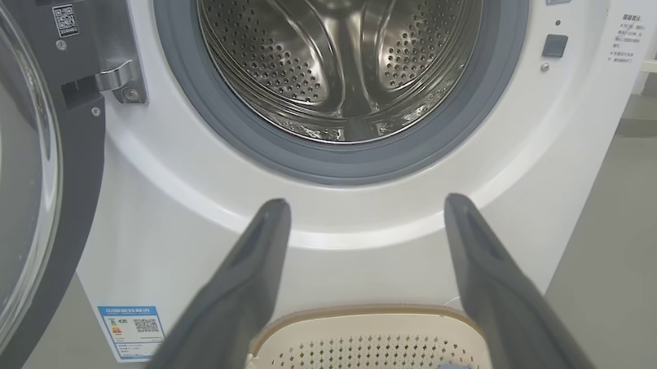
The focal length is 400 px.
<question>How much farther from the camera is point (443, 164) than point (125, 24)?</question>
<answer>about 0.090 meters</answer>
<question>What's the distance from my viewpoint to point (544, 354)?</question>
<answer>about 0.059 meters</answer>
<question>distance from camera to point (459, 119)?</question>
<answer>about 0.398 meters</answer>
